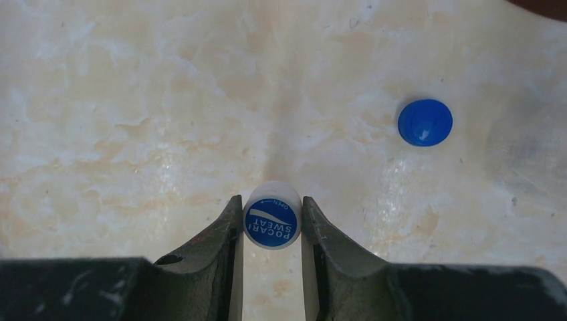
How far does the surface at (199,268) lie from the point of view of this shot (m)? 0.062 metres
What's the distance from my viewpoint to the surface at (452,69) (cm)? 18.3 centimetres
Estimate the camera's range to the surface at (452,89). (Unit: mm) 185 millimetres
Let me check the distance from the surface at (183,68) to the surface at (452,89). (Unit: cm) 18.0 centimetres
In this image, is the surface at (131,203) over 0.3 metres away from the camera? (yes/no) no
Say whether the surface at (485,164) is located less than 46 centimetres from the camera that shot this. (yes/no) yes
